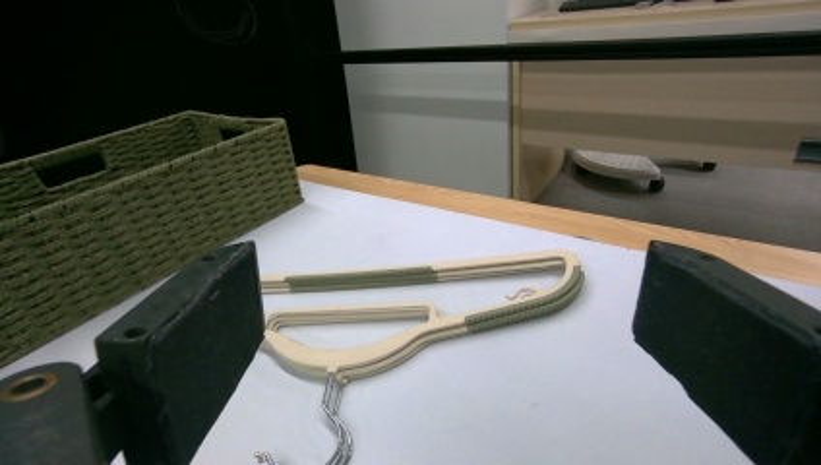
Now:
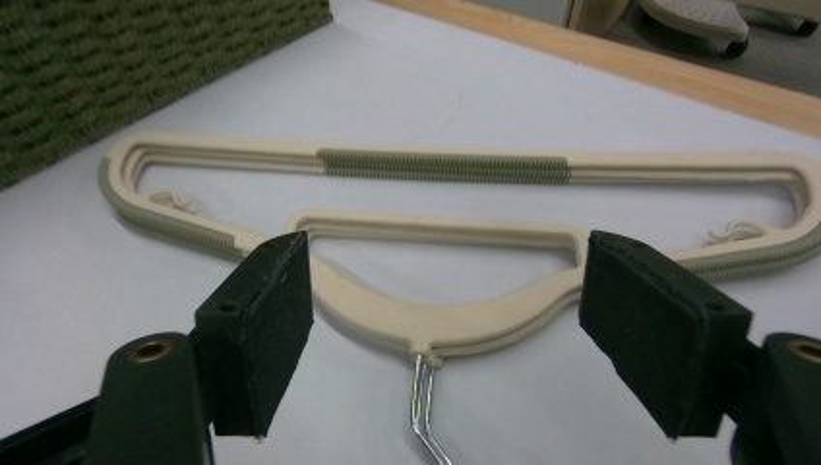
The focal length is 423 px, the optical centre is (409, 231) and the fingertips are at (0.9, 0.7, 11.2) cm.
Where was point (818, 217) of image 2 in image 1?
[566, 281]
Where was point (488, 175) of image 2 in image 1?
[388, 281]
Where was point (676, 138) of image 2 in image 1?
[507, 248]
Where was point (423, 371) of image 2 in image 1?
[333, 383]
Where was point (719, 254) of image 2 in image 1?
[508, 307]
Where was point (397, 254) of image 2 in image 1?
[328, 328]
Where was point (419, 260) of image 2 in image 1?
[339, 330]
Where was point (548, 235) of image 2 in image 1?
[415, 308]
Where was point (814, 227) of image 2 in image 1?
[564, 287]
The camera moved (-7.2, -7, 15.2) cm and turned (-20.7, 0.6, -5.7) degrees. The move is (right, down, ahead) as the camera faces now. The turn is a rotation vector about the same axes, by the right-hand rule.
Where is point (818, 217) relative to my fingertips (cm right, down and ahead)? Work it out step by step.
Match in image 1: (566, 281)
Lens distortion: small
With the camera's turn undone = (566, 281) rotated by (20.7, -0.6, 5.7) degrees = (565, 142)
Shift in x = 565 - 818 = -253 px
Pixels from centre = 565 - 409 = 156 px
Depth = (focal length × move right - pixels from centre × move ahead) / shift = (423 × (-7.2) - 156 × 15.2) / (-253) = (-3045.6 - 2371.2) / (-253) = -5416.8 / (-253) = 21.4 cm
Right of the camera ≈ 20.9 cm
Down from the camera ≈ -0.7 cm
From the fingertips = (right, down, depth) - fingertips = (20.9, -0.7, 21.4) - (0.9, 0.7, 11.2) = (20.0, -1.4, 10.2) cm
Would closing now pinch that exact spot? no
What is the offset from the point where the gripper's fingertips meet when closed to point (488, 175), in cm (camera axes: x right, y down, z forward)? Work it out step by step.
Match in image 1: (388, 281)
Lens distortion: small
With the camera's turn undone = (388, 281) rotated by (20.7, -0.6, 5.7) degrees = (386, 123)
Shift in x = 386 - 488 = -102 px
Pixels from centre = 386 - 409 = -23 px
Depth = (focal length × move right - pixels from centre × move ahead) / shift = (423 × (-7.2) - (-23) × 15.2) / (-102) = (-3045.6 - (-349.6)) / (-102) = -2696 / (-102) = 26.4 cm
Right of the camera = (x - centre x) × depth / focal length = (488 - 409) × 26.4 / 423 = 4.9 cm
Down from the camera = (y - centre y) × depth / focal length = (175 - 231) × 26.4 / 423 = -3.5 cm
From the fingertips = (right, down, depth) - fingertips = (4.9, -3.5, 26.4) - (0.9, 0.7, 11.2) = (4.0, -4.2, 15.2) cm
Would closing now pinch that exact spot? no
